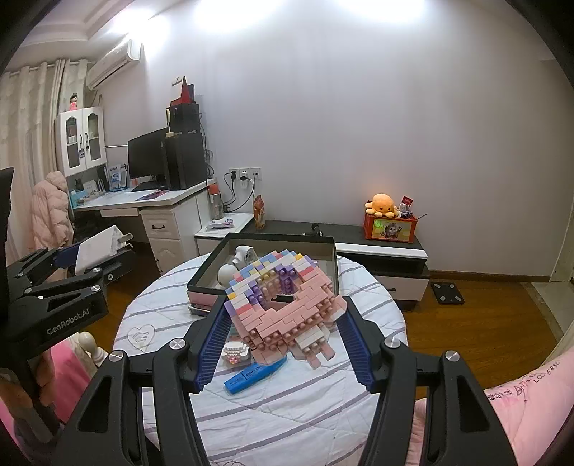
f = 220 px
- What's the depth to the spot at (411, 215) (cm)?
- Depth: 125.0 cm.
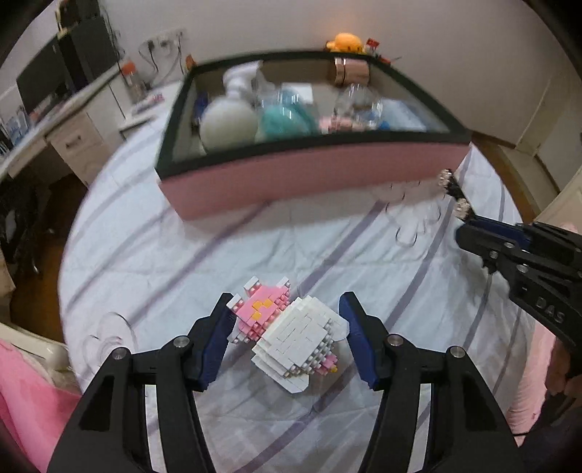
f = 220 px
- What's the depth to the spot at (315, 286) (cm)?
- Depth: 14.2 cm.
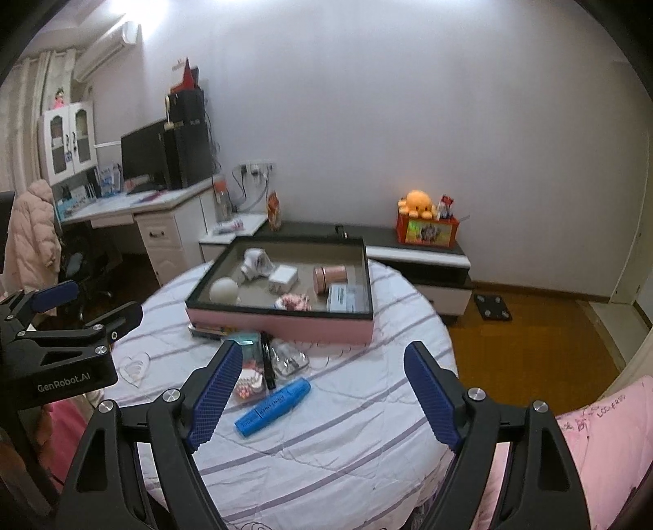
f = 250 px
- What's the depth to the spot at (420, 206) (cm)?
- Depth: 118.1 cm.
